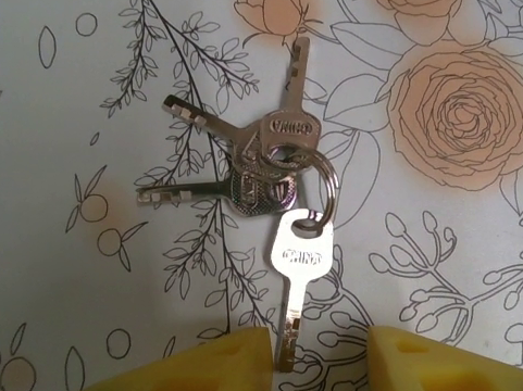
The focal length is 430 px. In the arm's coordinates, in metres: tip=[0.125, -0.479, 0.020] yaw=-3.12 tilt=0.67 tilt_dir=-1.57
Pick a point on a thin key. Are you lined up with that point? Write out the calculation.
Thin key: at (289, 127)
Where the gripper would land if it went straight down: (319, 344)
Gap right in the picture ≈ -0.006 m
Gap up in the picture ≈ 0.050 m
Picture right, in the arm's axes = (cos(yaw), sin(yaw)) = (cos(-3.12), sin(-3.12)) = (-1.000, -0.022)
Picture up, in the arm's axes = (-sin(yaw), cos(yaw)) = (0.022, -1.000)
Move = gap right × picture right + gap up × picture up = -0.006 × (-1.000, -0.022) + 0.050 × (0.022, -1.000) = (0.007, -0.050) m
Goal = tip + move = (0.125, -0.479) + (0.007, -0.050) = (0.132, -0.529) m
Length of the move = √(0.007² + (-0.050)²) = 0.050 m
Lined up (within 0.02 m)? 0.050 ≥ 0.02, so no
